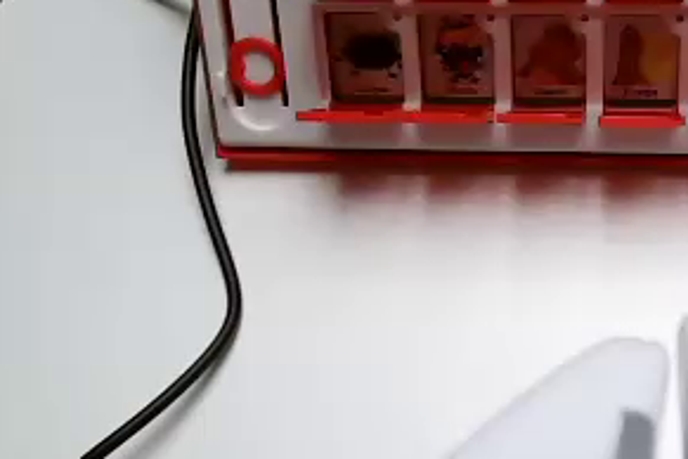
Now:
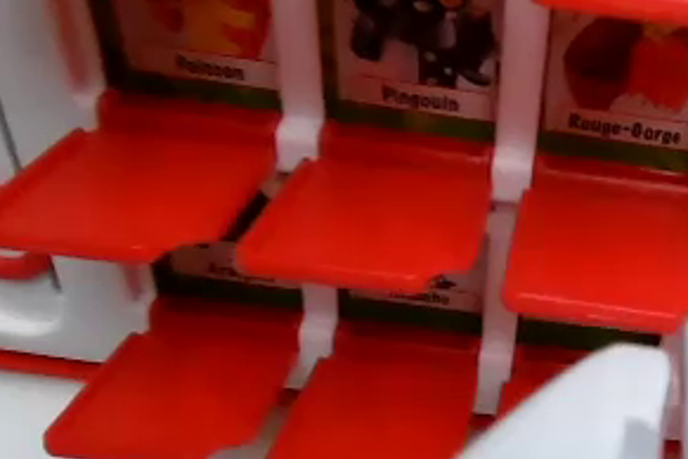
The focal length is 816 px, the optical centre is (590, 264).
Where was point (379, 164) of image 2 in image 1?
out of view
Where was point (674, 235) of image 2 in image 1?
out of view
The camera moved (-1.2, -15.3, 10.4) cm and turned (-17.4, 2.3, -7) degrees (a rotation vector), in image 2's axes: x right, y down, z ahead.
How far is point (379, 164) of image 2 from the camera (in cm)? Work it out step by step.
Match in image 1: out of view, so can't triangulate
Estimated depth ≈ 11.9 cm
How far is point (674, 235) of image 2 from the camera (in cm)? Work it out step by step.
Match in image 1: out of view, so can't triangulate
Estimated depth ≈ 11.3 cm
